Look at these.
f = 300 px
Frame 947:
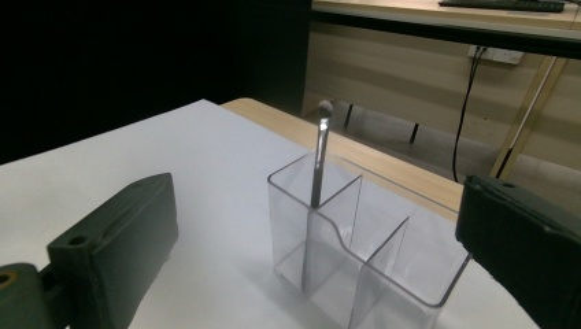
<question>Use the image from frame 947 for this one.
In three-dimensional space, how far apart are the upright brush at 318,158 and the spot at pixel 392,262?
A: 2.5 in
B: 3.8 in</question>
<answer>B</answer>
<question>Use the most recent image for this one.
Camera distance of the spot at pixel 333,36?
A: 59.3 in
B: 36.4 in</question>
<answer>A</answer>
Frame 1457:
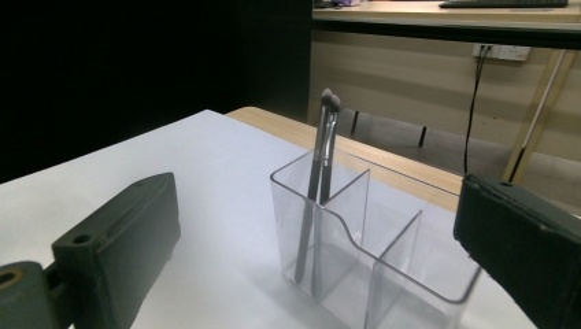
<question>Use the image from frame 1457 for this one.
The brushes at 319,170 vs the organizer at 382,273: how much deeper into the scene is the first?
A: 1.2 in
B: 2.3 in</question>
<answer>B</answer>
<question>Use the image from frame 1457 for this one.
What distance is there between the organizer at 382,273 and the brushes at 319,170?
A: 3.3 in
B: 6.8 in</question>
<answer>A</answer>
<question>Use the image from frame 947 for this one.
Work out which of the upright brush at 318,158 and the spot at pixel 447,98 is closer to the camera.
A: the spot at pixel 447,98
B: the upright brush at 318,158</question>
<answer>B</answer>
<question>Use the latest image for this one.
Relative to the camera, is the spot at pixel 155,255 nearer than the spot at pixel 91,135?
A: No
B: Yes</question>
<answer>B</answer>
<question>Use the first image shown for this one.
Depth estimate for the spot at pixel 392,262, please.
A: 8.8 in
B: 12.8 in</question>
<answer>A</answer>
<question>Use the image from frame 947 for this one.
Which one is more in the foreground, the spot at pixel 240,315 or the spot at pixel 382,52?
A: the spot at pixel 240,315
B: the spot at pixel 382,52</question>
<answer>A</answer>
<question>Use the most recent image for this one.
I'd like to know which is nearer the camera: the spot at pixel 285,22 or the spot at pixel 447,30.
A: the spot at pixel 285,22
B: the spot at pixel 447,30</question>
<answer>B</answer>
